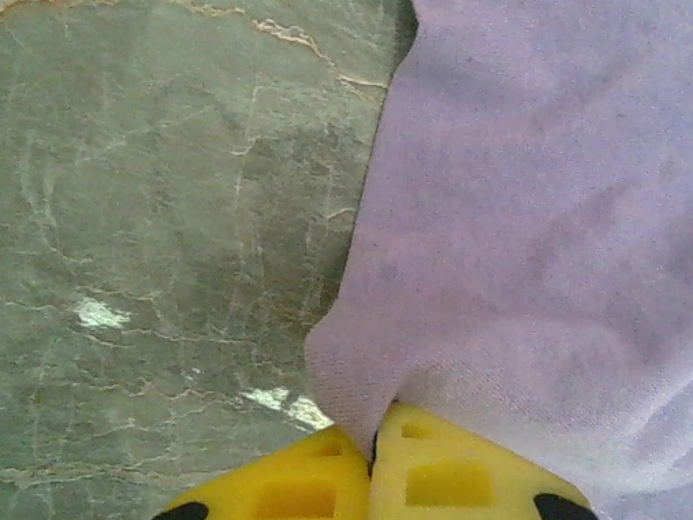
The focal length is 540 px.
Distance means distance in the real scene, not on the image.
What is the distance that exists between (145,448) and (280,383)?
38mm

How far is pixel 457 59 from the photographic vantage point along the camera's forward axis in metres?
0.127

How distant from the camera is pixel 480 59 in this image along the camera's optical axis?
0.127 metres

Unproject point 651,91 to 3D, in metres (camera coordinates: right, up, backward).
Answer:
(0.080, 0.044, -0.135)

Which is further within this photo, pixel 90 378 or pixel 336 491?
pixel 90 378

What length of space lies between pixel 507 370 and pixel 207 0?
11.3cm

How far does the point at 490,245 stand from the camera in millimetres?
135

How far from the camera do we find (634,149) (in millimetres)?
137

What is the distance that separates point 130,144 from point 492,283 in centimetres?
9.5

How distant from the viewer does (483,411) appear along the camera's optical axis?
0.419 ft

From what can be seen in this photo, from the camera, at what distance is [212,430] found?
14.0 centimetres

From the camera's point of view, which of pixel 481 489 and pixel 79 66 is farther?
pixel 79 66

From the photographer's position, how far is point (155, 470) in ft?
0.462

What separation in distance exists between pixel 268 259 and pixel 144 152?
0.127ft

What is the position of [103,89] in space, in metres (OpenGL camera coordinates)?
(-0.056, 0.039, -0.124)

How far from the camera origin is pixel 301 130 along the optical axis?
0.130m

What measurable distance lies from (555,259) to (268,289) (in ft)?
0.244

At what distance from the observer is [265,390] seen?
140 millimetres

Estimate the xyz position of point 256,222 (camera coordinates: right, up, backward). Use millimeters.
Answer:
(-22, 9, -132)

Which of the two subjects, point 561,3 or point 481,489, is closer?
point 481,489

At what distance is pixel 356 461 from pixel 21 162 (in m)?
0.105
